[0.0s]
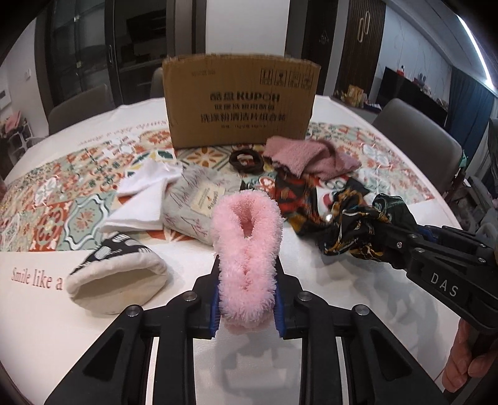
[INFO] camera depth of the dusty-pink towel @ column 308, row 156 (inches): 9.8
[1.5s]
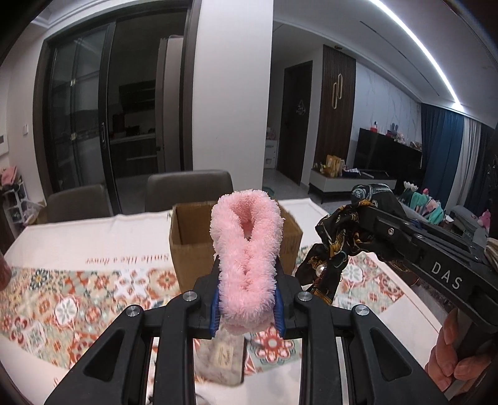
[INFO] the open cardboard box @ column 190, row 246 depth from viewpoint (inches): 11.3
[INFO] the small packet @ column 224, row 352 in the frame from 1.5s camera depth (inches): 10.0
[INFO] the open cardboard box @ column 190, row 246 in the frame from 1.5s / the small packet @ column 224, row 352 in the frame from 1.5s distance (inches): 7.4
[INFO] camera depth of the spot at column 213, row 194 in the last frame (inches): 31.0
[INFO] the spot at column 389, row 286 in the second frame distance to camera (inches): 15.2
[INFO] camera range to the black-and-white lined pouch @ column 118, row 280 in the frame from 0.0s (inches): 5.1
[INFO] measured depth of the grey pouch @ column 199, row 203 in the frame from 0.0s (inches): 7.9
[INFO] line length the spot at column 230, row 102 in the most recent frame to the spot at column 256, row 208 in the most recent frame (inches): 56.4
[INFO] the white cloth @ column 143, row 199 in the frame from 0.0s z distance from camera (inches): 7.8
